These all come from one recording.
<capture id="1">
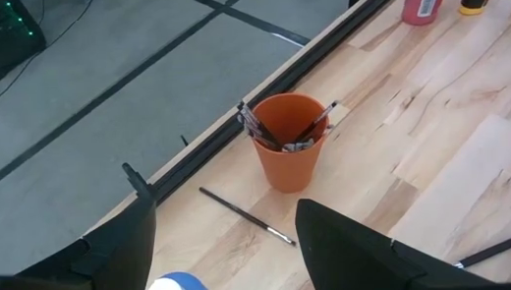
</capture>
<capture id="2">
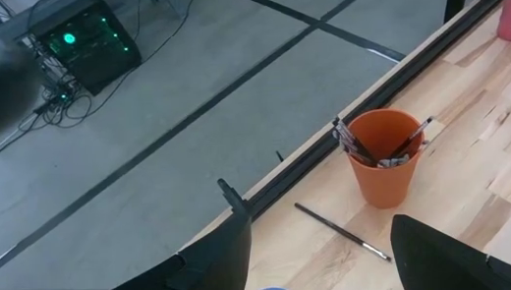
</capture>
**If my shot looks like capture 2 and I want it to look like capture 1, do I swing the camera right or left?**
Right

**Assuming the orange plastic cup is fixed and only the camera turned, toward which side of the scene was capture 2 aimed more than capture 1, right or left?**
Left

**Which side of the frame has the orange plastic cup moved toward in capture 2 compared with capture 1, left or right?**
Right

